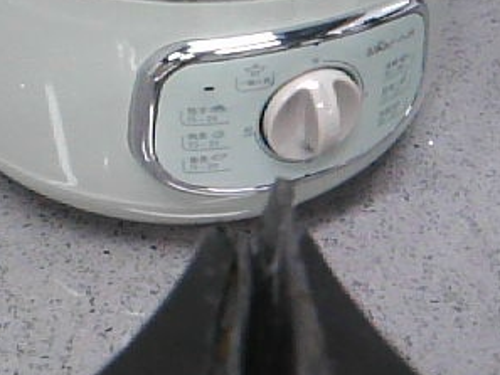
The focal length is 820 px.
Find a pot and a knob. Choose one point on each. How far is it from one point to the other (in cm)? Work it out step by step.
Pot: at (132, 91), depth ≈ 28.4 cm
Knob: at (310, 113), depth ≈ 29.1 cm
Difference across the image ≈ 6.2 cm
Depth difference = 29.1 − 28.4 = 0.7 cm
Distance = √(difference across the image² + depth difference²) = √(6.2² + 0.7²) = 6.2 cm
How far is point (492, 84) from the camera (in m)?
0.44
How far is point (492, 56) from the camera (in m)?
0.46
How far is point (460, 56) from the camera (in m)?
0.46
